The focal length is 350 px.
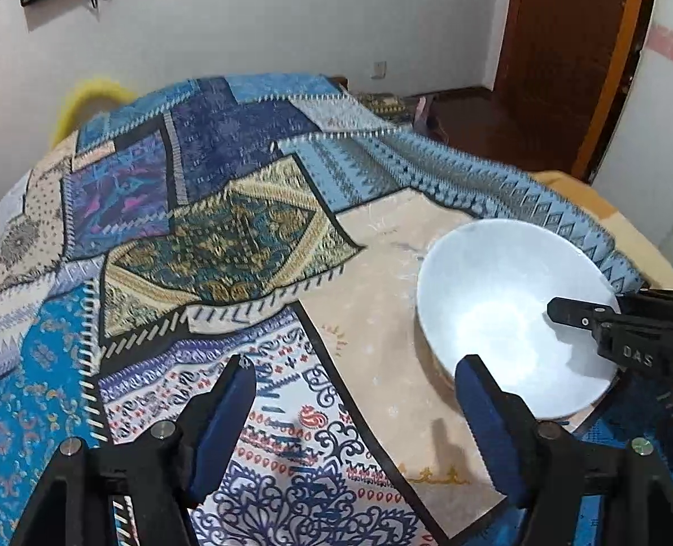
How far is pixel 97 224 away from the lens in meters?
0.336

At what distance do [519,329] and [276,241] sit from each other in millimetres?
230

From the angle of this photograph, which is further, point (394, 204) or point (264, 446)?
point (394, 204)

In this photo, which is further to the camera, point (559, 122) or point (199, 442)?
point (559, 122)

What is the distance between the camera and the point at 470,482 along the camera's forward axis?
156 millimetres

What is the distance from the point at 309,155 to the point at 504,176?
0.221 m

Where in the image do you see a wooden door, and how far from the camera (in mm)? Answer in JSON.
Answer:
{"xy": [574, 31], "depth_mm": 1101}

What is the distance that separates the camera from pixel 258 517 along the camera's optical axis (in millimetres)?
148

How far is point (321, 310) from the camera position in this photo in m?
0.235

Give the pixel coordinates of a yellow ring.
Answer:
[90, 98]

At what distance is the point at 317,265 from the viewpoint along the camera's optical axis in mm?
302

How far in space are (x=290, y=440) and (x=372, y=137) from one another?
0.393 metres

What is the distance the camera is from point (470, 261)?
226 millimetres

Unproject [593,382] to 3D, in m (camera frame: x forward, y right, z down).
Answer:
(0.158, 0.152, 0.066)

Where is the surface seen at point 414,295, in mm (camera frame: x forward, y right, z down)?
(238, 54, 16)

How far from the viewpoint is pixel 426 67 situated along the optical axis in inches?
62.89

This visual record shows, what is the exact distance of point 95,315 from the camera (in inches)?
9.65

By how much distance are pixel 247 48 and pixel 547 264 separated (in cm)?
133.7

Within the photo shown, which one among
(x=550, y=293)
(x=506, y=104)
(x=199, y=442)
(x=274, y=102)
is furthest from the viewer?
(x=506, y=104)
